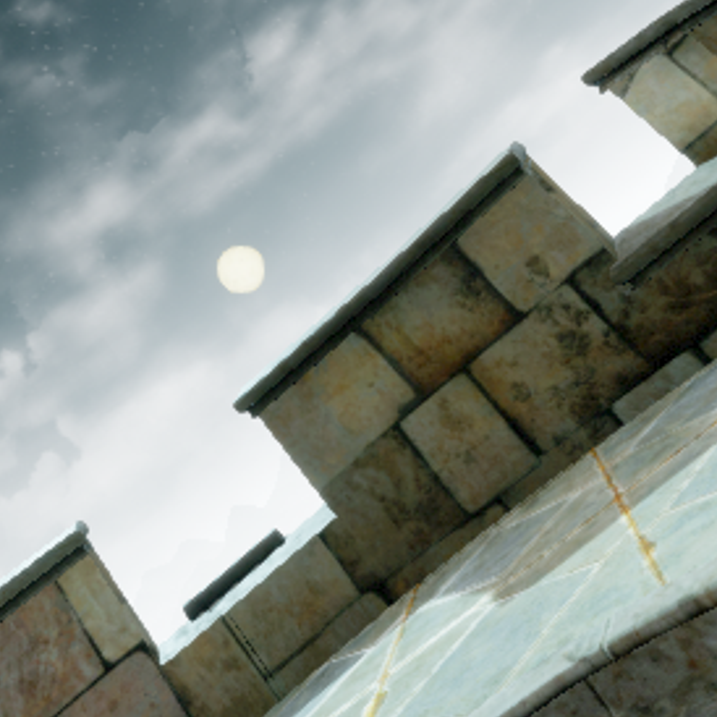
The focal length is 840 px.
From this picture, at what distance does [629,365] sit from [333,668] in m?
2.23

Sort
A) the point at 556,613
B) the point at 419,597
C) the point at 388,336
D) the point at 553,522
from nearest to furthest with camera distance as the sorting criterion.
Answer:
the point at 556,613
the point at 553,522
the point at 419,597
the point at 388,336

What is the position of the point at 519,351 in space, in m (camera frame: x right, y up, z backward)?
(0.84, 0.09, -5.02)

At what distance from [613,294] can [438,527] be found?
1.63 m

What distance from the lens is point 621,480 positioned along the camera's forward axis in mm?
3986

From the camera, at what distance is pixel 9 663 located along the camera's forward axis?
16.0 ft

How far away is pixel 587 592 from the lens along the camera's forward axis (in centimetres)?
305

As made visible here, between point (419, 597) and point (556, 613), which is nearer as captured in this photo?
point (556, 613)

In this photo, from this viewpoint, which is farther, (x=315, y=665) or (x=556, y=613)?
(x=315, y=665)

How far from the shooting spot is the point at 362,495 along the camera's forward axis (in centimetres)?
528

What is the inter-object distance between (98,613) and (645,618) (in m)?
3.64

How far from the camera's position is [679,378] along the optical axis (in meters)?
4.81

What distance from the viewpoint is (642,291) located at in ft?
15.6

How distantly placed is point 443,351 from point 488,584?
1477mm

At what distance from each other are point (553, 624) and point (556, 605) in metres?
0.14

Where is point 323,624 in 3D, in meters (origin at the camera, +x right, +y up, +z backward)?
(-0.26, -1.46, -5.25)

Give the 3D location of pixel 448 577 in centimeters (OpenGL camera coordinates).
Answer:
(40, -106, -482)

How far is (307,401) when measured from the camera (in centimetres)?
531

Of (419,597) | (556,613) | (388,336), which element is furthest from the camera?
(388,336)

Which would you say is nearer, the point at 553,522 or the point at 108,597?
the point at 553,522

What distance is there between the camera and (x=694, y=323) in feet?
15.5

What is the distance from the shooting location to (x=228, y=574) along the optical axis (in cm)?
572

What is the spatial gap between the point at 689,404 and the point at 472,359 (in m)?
1.19
